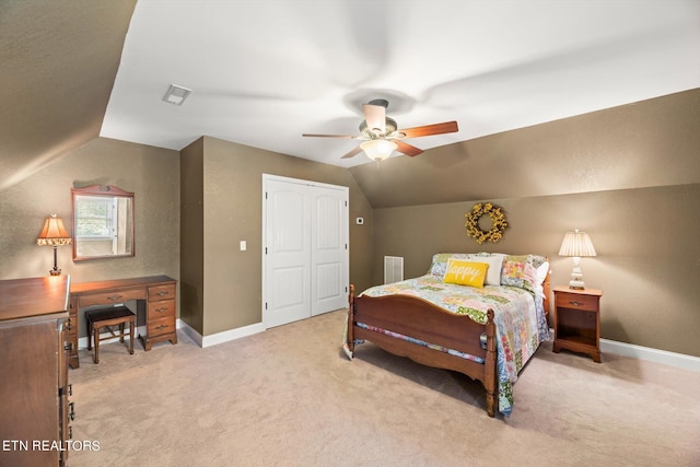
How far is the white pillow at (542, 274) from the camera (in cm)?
358.2
